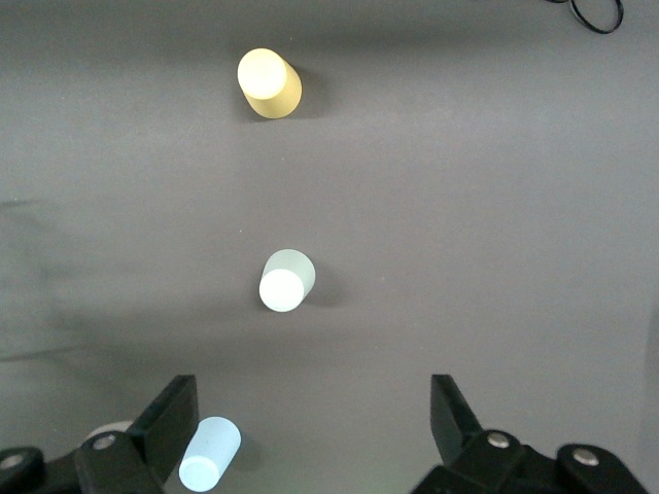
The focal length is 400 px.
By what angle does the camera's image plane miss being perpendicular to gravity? 10 deg
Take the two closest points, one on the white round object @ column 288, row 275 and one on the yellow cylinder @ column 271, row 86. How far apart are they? 7.1 inches
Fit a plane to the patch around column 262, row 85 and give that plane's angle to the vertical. 86 deg
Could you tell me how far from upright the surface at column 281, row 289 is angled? 89 deg
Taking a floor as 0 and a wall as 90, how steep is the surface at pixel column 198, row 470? 1 deg
